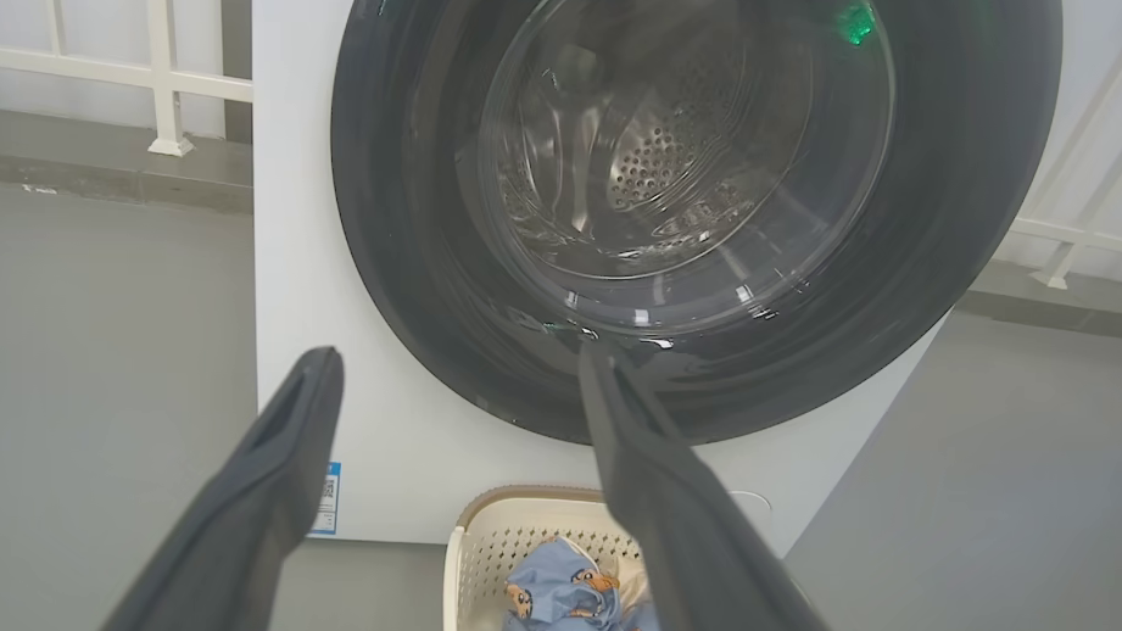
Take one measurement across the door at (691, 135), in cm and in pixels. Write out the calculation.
True size ~ 45.8 cm
Endpoints: (331, 135), (1047, 135)
Size in the image = 1047 - 331 = 716 px
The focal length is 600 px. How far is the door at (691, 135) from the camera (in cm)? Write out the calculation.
Distance from the camera = focal length * true size / size in the image = 600 * 45.8 / 716 = 38.4 cm
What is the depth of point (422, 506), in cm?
58.1
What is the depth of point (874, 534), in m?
0.743
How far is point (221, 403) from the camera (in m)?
0.753
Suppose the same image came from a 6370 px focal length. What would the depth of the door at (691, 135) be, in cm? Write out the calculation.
Distance from the camera = focal length * true size / size in the image = 6370 * 45.8 / 716 = 407.5 cm
